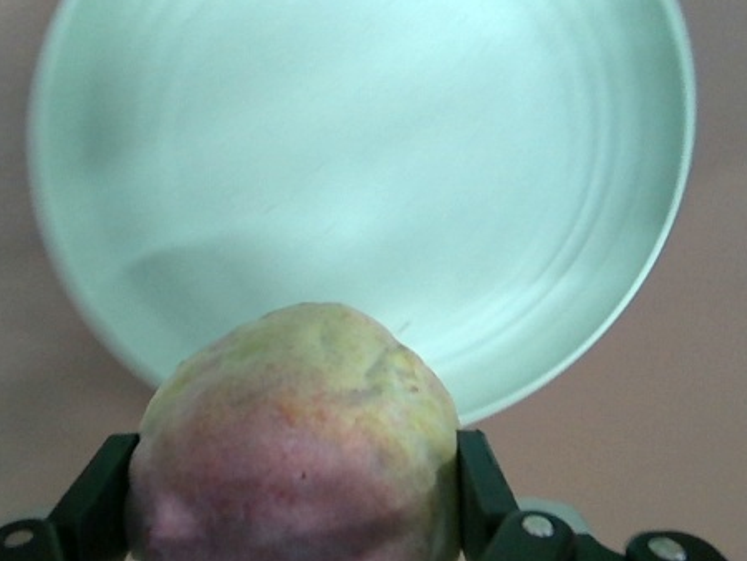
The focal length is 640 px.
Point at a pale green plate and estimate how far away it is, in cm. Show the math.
Position in the image: (371, 68)
Edge pixels: (38, 67), (691, 147)
Size in pixels = sqrt((691 - 38)^2 + (147 - 67)^2) = 658 px
Physical size ≈ 22.1 cm
Depth = focal length * physical size / size in pixels = 640 * 22.1 / 658 = 21.5 cm
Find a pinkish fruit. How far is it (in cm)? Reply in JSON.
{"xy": [292, 475], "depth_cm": 12.1}
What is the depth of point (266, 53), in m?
0.220
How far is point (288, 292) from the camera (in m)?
0.257
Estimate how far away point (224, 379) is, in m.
0.134
